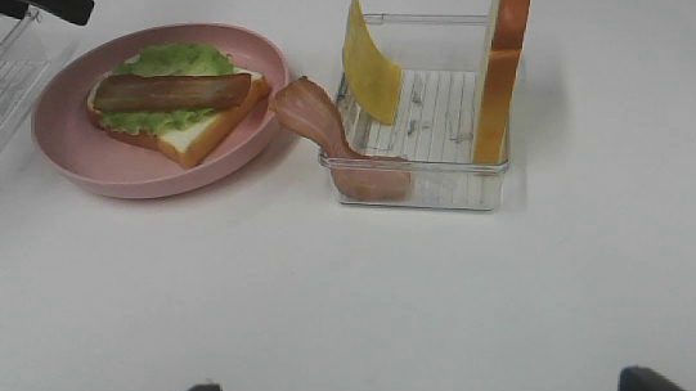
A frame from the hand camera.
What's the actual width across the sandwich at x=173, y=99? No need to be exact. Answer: 11 cm
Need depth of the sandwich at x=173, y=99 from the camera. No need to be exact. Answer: 52 cm
